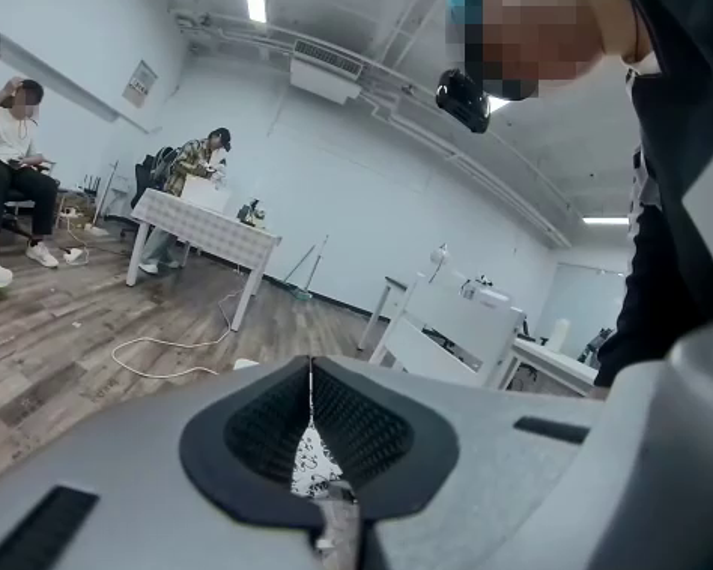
Length of the straight line joining pixel (x=182, y=345) and pixel (x=300, y=139) in m? Return JSON.
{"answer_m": 3.07}
Length of the straight line joining pixel (x=309, y=157) and pixel (x=236, y=136) in m? Return JSON.
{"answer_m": 1.13}
Length of the straight line joining pixel (x=212, y=122) and pixel (x=376, y=179) in m? Return JSON.
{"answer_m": 2.67}
Say the depth of pixel (x=300, y=139). In m, please. Return JSON.
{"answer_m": 2.80}
Looking at this photo, what's the depth of pixel (x=309, y=157) in m? Return JSON.
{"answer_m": 2.91}
What's the camera's distance to pixel (x=376, y=179) in m? Return JSON.
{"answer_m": 3.28}
From the camera, how far is pixel (x=236, y=136) in m? Return JSON.
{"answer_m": 2.51}
How far is pixel (x=212, y=122) from me, looking through this camera in m? Return JSON.
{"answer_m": 2.34}
